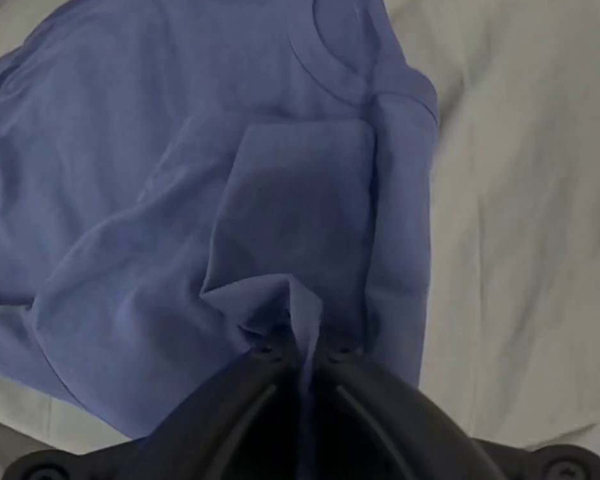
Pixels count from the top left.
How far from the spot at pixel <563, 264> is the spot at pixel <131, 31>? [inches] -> 13.6
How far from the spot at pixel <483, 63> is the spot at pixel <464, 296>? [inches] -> 4.8
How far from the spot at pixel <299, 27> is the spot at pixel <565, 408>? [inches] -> 9.7
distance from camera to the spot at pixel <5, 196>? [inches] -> 9.4
